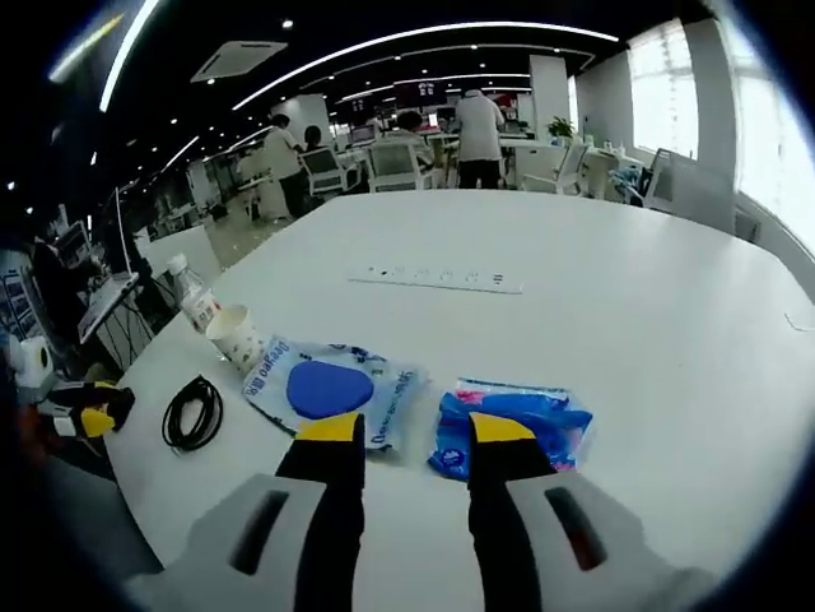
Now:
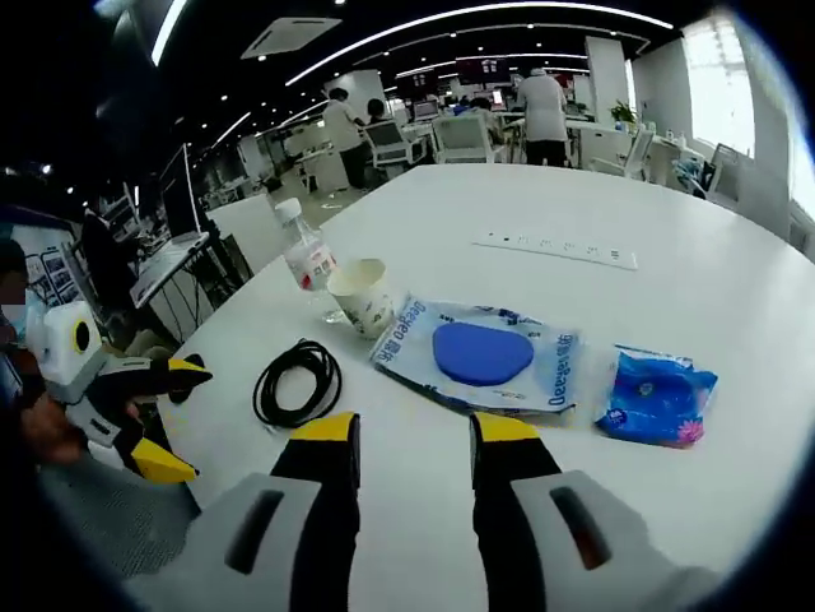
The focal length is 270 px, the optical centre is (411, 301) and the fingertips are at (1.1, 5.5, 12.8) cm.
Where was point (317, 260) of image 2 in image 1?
[201, 307]
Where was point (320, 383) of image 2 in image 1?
[207, 413]
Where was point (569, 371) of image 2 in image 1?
[395, 410]
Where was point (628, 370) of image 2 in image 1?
[450, 411]
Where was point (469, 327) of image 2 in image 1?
[322, 365]
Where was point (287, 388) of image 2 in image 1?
[187, 416]
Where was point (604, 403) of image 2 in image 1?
[432, 442]
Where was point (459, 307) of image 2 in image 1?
[315, 346]
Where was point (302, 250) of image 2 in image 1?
[189, 299]
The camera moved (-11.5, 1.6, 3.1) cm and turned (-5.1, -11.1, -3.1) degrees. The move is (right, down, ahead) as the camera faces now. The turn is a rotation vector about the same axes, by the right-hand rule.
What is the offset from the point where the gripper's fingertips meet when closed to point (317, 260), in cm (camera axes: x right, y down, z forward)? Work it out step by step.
Same point in image 1: (201, 307)
Lens distortion: too large to triangulate
Depth ≈ 30.9 cm
Right of the camera ≈ -11.3 cm
Down from the camera ≈ -4.9 cm
Offset = (right, down, depth) - fingertips = (-11.3, -4.9, 30.9) - (1.1, 5.5, 12.8) = (-12.4, -10.4, 18.1) cm
Would the fingertips close on that exact spot? no
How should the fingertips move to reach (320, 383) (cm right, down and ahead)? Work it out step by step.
Same point in image 1: (207, 413)
Lens distortion: too large to triangulate
Depth ≈ 27.3 cm
Right of the camera ≈ -9.9 cm
Down from the camera ≈ 8.9 cm
Offset = (right, down, depth) - fingertips = (-9.9, 8.9, 27.3) - (1.1, 5.5, 12.8) = (-11.0, 3.4, 14.5) cm
Would the fingertips close on that exact spot? no
